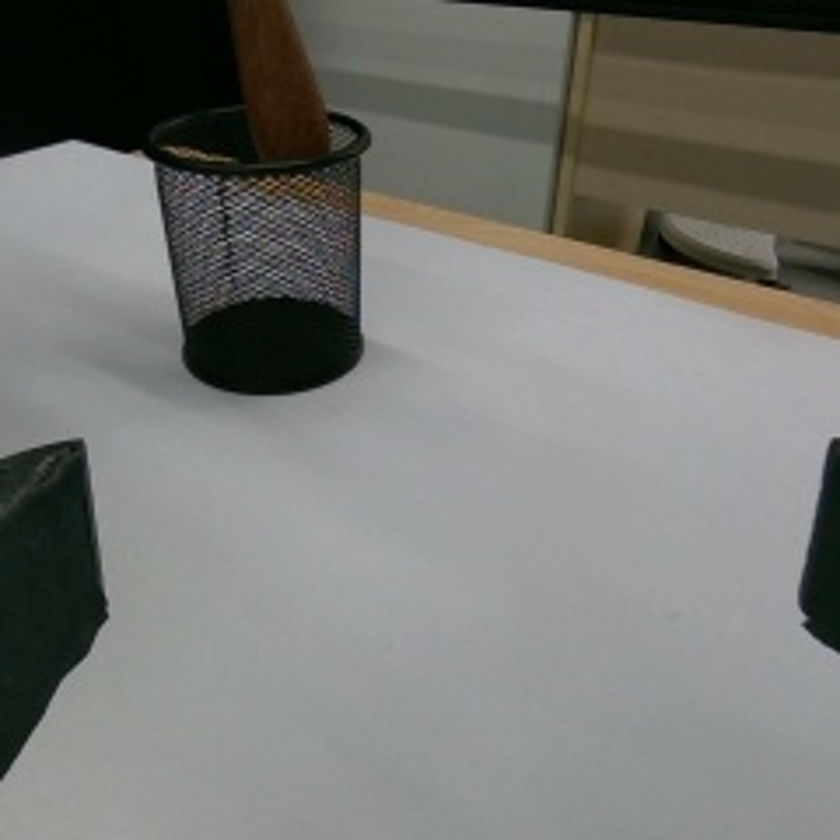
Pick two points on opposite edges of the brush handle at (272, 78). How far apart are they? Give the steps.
True size ≈ 2.6 cm
Endpoints: (244, 86), (308, 70)
Size in pixels = √((308 - 244)² + (86 - 70)²) = 66 px
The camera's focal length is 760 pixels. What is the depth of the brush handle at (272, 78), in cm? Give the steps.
Depth = focal length · true size / size in pixels = 760 · 2.6 / 66 = 29.9 cm
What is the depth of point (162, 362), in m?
0.348
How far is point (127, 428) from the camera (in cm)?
30.4
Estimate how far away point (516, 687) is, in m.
0.205
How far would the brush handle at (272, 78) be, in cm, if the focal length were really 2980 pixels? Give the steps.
Depth = focal length · true size / size in pixels = 2980 · 2.6 / 66 = 117.4 cm
